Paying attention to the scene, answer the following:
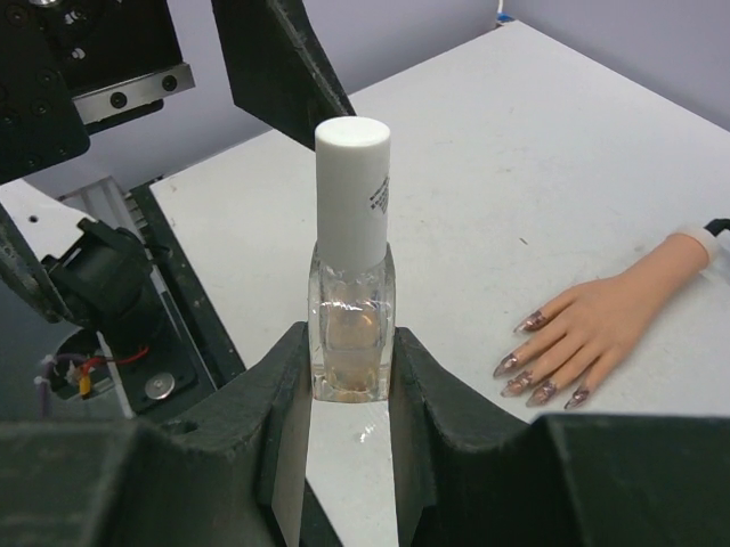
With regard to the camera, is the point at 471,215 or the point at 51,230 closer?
the point at 51,230

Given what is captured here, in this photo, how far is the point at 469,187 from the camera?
649 millimetres

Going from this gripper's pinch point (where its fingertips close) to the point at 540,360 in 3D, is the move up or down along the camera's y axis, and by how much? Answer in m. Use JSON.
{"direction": "down", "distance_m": 0.065}

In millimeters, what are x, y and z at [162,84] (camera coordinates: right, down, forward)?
(-75, -70, 182)

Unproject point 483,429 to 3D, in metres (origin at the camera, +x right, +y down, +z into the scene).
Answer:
(0.017, 0.023, 0.072)

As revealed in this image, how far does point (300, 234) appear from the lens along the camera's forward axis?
62.5 centimetres

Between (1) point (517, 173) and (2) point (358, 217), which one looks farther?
(1) point (517, 173)

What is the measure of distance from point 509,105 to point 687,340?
1.384ft

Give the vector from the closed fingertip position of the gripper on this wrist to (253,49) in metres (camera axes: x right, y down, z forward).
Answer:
(-0.031, -0.090, 0.009)

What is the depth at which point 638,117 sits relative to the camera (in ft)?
2.307

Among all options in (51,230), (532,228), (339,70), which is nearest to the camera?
(51,230)

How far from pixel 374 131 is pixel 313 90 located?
59 mm

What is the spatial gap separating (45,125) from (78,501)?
0.537ft

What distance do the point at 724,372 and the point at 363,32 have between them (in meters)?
0.682

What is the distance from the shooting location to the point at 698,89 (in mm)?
690

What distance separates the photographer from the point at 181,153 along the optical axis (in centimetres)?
76.0

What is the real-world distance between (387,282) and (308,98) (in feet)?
0.225

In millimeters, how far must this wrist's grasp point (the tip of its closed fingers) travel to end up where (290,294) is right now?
429

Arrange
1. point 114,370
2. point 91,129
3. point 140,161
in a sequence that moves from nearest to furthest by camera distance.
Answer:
point 91,129 → point 114,370 → point 140,161

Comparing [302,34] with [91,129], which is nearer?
[302,34]

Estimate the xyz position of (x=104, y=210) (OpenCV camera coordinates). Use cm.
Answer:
(-36.2, -8.8, 68.0)

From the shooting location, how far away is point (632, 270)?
0.502 metres

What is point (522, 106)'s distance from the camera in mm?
741

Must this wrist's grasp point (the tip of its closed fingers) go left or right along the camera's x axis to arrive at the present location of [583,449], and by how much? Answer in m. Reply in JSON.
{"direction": "right", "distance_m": 0.019}

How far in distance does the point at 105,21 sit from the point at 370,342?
0.146 metres

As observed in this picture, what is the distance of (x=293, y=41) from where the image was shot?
0.142 m

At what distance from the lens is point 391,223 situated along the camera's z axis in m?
0.622
